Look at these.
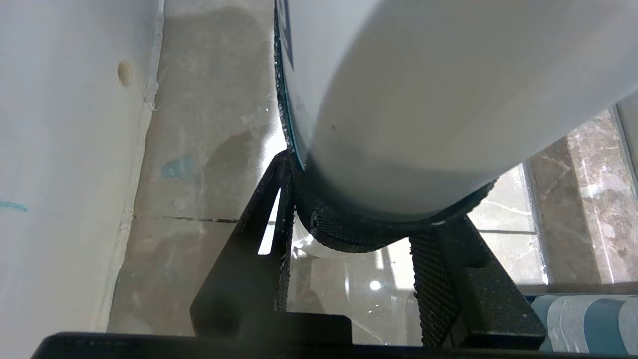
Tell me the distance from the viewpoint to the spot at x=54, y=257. 0.169m.
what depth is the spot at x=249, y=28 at 0.300m.
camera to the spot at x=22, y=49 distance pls 0.153m.
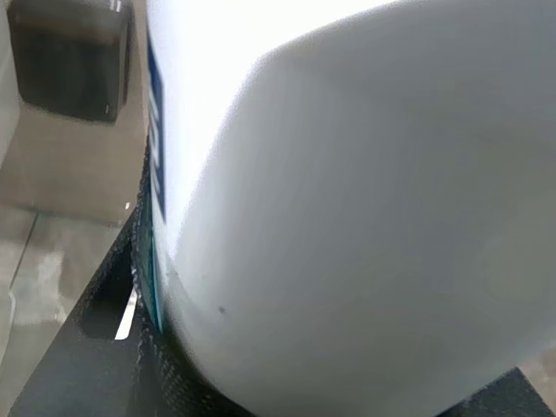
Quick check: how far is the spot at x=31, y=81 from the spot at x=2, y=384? 0.424m.
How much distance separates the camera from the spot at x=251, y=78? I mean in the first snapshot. 0.286m.
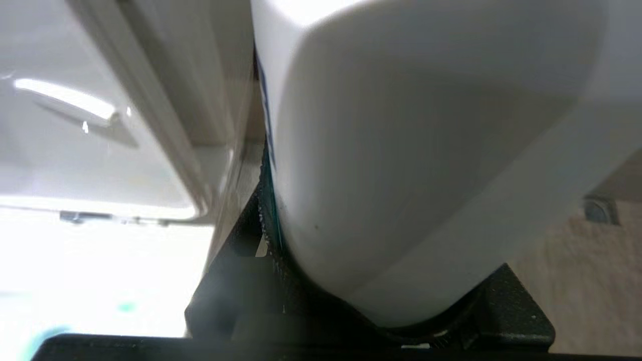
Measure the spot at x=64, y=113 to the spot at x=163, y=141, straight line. 0.059m.
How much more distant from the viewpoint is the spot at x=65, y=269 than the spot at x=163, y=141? 0.098m.
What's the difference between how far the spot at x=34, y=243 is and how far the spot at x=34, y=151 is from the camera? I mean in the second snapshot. 0.097m.
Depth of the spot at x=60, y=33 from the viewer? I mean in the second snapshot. 0.405m.
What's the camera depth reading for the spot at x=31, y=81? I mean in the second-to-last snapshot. 0.437m.
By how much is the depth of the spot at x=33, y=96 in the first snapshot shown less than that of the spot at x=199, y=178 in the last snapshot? 0.135m.
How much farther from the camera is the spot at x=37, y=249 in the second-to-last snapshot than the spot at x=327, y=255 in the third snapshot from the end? 0.487m.
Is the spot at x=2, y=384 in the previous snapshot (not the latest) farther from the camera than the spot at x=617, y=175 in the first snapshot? Yes.
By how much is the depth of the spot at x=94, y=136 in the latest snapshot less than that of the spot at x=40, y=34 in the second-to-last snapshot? 0.176m.
